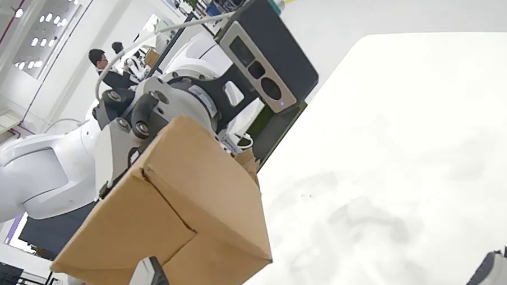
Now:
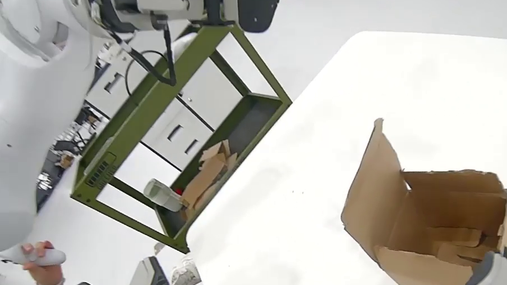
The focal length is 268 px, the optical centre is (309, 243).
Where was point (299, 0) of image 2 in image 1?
[317, 2]
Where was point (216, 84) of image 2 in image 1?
hidden
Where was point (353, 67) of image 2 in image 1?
[362, 70]
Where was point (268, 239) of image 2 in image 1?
[285, 240]
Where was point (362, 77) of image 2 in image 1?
[370, 79]
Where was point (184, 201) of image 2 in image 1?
hidden
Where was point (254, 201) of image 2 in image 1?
[273, 205]
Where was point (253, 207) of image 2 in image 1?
[272, 210]
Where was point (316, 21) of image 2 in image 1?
[335, 21]
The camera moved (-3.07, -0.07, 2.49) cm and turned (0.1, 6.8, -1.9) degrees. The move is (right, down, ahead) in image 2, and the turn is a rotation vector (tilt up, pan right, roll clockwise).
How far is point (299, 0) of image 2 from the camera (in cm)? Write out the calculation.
Same point in image 1: (317, 2)
Lens distortion: too large to triangulate
Estimated depth ≈ 224.7 cm
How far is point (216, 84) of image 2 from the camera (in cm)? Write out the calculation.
Same point in image 1: hidden, so can't triangulate
Estimated depth ≈ 145.2 cm
